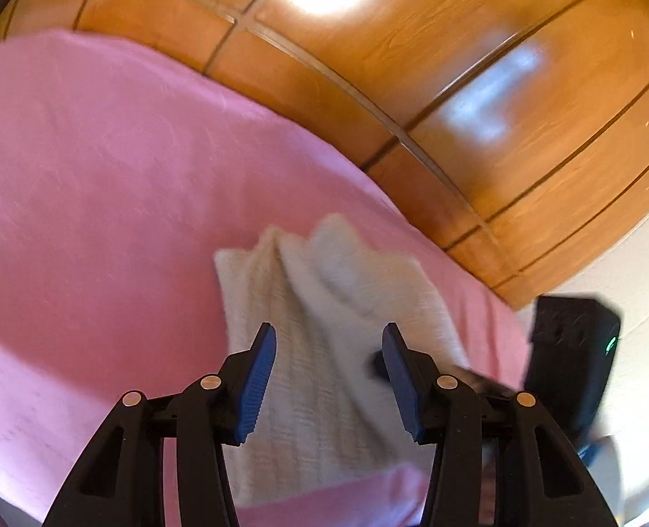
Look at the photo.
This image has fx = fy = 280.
(1) Does point (216, 109) appear closer to the camera than point (506, 124) in this picture?
Solution: Yes
(2) Which is closer: point (380, 134), point (427, 258)?
Solution: Point (380, 134)
(3) How far from the camera would you say point (519, 98) is?
Solution: Around 15.7 inches
(4) In this picture, how far from the camera is point (200, 78)?
Solution: Around 14.4 inches
(5) Point (361, 41) — depth?
Solution: Around 14.1 inches
